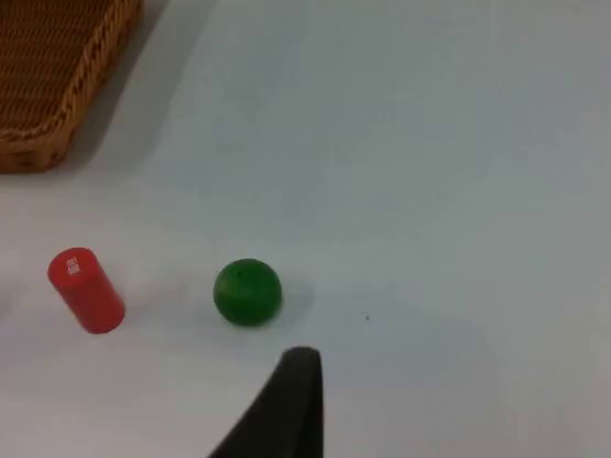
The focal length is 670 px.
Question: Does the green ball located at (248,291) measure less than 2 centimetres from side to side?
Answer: no

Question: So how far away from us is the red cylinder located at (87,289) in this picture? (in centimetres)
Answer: ~40.5 centimetres

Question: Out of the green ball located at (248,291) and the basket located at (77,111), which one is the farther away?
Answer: the basket

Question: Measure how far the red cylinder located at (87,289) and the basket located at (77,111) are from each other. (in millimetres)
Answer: ~184 millimetres

